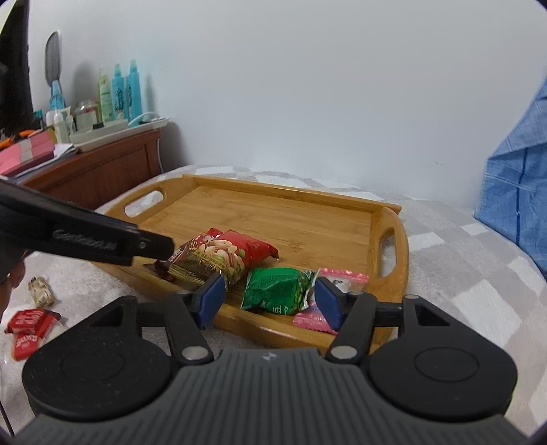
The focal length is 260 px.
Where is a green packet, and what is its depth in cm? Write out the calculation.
Pixel: (276, 289)
Edges: (246, 285), (307, 294)
Span in the image = √((307 - 246)² + (294 - 285)²) = 62 px
Physical span ≈ 4.8 cm
Depth = focal length × physical span / span in the image = 260 × 4.8 / 62 = 20.1 cm
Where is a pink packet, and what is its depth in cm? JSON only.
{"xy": [346, 280], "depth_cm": 19.4}
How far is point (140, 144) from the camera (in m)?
0.56
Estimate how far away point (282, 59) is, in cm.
48.9
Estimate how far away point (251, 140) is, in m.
0.61
